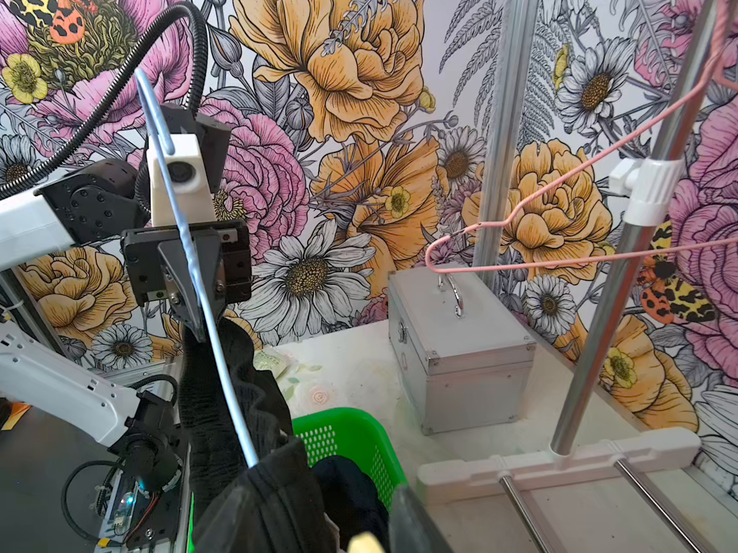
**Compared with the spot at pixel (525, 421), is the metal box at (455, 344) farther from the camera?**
no

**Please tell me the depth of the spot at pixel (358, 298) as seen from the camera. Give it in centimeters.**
Somewhere near 86.2 cm.

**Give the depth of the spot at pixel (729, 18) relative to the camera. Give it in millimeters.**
It's 284 mm away.

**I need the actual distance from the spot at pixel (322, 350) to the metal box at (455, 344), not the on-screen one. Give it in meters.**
About 0.337 m apart.

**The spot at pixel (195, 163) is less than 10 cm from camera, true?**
no

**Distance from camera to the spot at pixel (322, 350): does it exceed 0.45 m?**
yes

